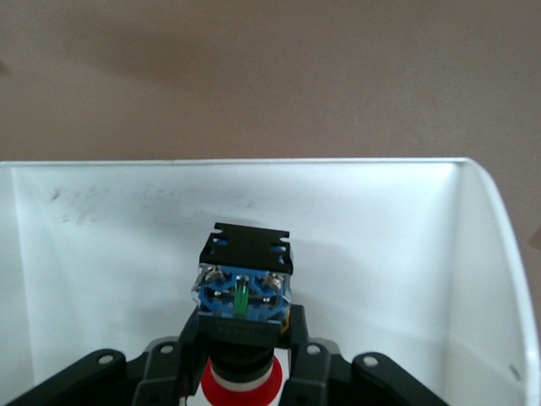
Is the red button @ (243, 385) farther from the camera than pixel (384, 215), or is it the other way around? Pixel (384, 215) lies farther out.
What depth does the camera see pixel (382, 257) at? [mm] About 171 millimeters from the camera.
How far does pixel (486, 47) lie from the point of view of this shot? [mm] 283 millimeters, roughly.
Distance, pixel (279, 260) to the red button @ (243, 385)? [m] That's roughly 0.054 meters.
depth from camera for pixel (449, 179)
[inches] The camera is 7.0 inches from pixel (449, 179).
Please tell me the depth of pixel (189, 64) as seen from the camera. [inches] Approximately 12.1 inches.
